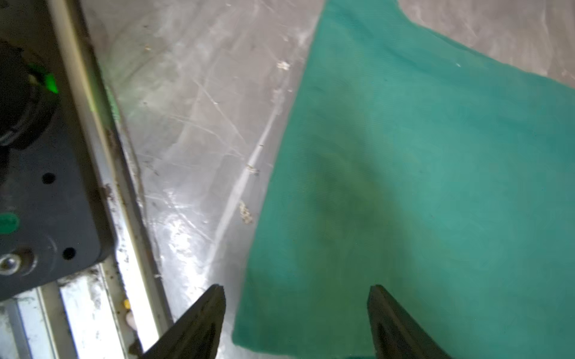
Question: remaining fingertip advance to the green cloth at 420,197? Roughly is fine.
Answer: In the pointing direction, the distance still to close between the jaws and the green cloth at 420,197 is 7 cm.

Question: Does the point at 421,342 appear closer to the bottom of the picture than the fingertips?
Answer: Yes.

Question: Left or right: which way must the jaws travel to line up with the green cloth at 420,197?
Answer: Horizontally, the green cloth at 420,197 is offset from the gripper to the right.

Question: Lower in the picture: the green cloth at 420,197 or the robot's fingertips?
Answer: The robot's fingertips are lower in the picture.

